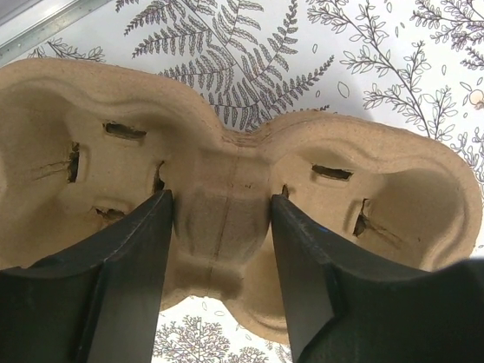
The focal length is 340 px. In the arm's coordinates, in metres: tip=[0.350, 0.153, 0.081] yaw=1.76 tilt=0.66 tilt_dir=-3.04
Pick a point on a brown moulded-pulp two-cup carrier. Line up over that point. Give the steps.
Brown moulded-pulp two-cup carrier: pixel (68, 143)
Where the gripper would land: (220, 201)
Error right in the picture ≈ -0.073 m
Error up in the picture ≈ 0.022 m
Picture right, in the arm's axes = (cos(yaw), sin(yaw)) = (cos(1.76), sin(1.76)) = (-0.188, 0.982)
Picture up, in the arm's axes = (-sin(yaw), cos(yaw)) = (-0.982, -0.188)
Move = error right × picture right + error up × picture up = -0.073 × (-0.188, 0.982) + 0.022 × (-0.982, -0.188) = (-0.008, -0.076) m
Goal = tip + move = (0.350, 0.153) + (-0.008, -0.076) = (0.342, 0.077) m
Distance to move = √((-0.008)² + (-0.076)²) = 0.076 m
Lined up before moving (within 0.02 m)? 0.076 ≥ 0.02, so no
